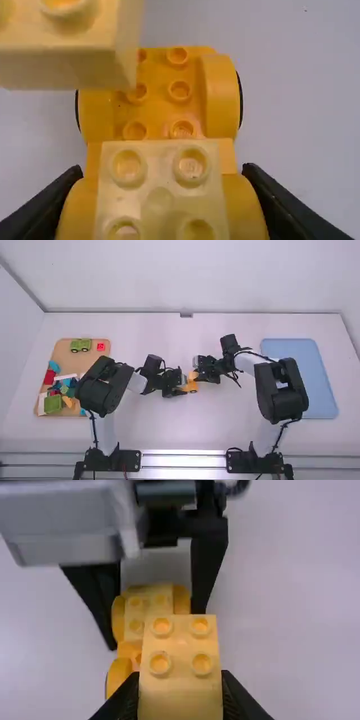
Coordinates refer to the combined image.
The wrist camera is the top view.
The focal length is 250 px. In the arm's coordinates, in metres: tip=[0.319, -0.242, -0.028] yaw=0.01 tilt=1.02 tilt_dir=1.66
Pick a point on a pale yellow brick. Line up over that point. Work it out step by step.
Pale yellow brick: pixel (160, 196)
Spot straight below the gripper: (163, 178)
Offset right in the picture ≈ 0.003 m
Offset up in the picture ≈ -0.010 m
Picture right, in the arm's axes = (cos(yaw), sin(yaw)) = (cos(0.01), sin(0.01)) = (1.000, 0.010)
Picture up, in the arm's axes = (-sin(yaw), cos(yaw)) = (-0.010, 1.000)
Move = offset right × picture right + offset up × picture up = 0.003 × (1.000, 0.010) + (-0.010) × (-0.010, 1.000) = (0.003, -0.010) m
Target = tip + move = (0.319, -0.242) + (0.003, -0.010) = (0.322, -0.252) m
Distance to move = √(0.003² + (-0.010)²) = 0.010 m
Already lined up (within 0.02 m)? 0.010 < 0.02, so yes
